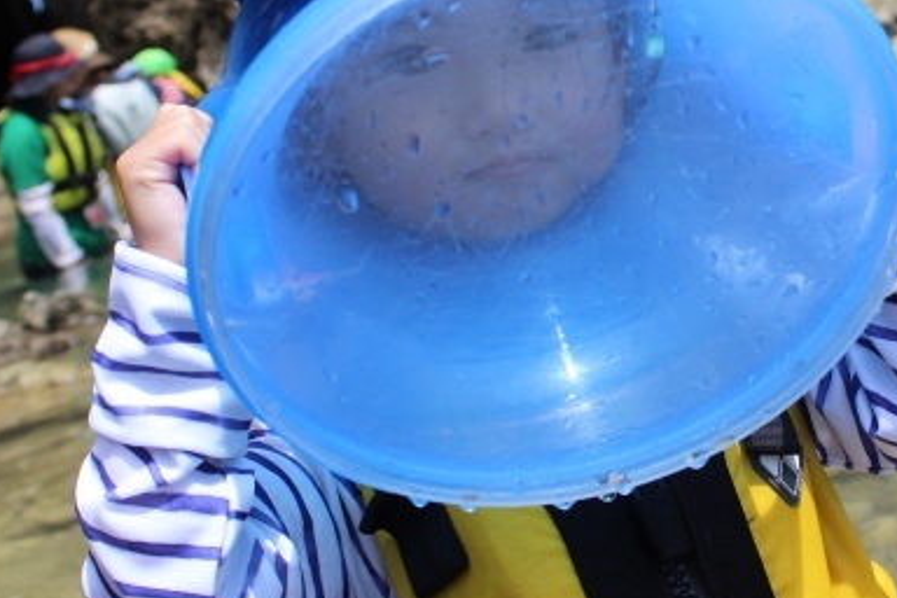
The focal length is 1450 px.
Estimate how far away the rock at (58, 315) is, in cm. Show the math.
Opposite edges: (16, 312), (101, 311)
Physical size ≈ 33.6 cm
Size in pixels = √((101 − 16)² + (312 − 311)²) = 85 px
Distance from the camera = focal length × physical size / size in pixels = 1450 × 33.6 / 85 = 573.2 cm
